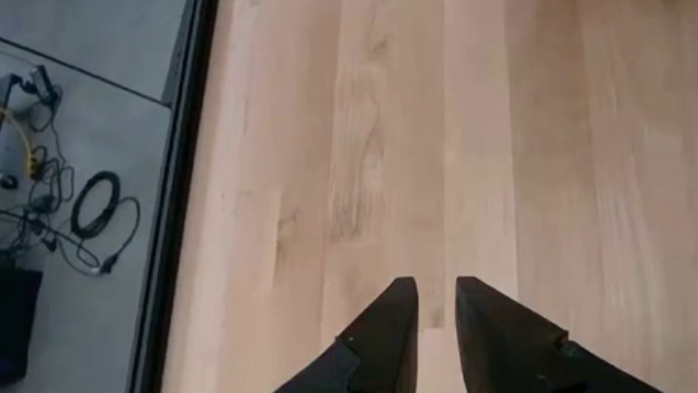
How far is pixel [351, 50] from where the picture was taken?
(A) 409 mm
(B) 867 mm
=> A
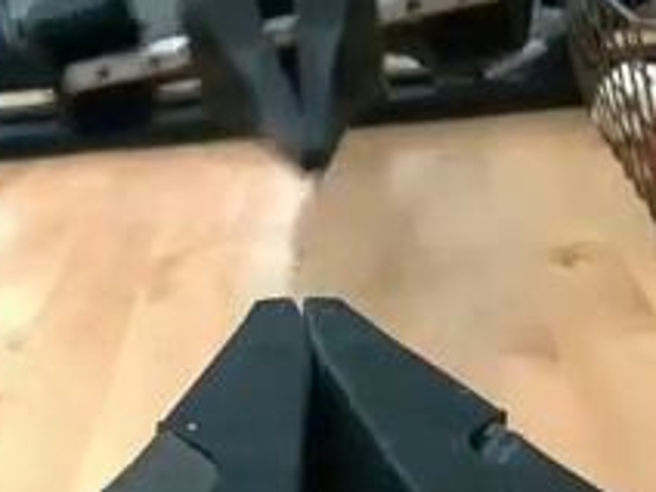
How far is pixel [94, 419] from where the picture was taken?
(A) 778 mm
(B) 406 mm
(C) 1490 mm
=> B
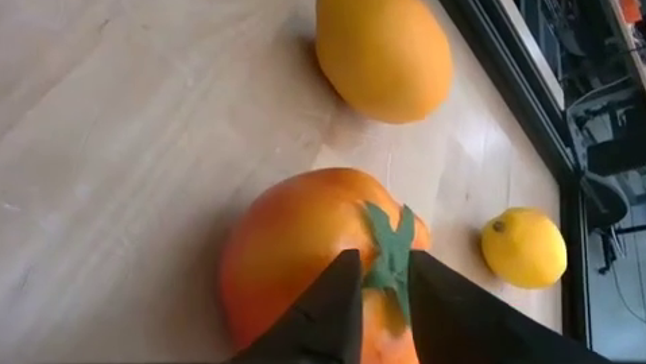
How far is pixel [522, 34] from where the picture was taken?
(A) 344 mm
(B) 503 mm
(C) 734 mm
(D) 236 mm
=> B
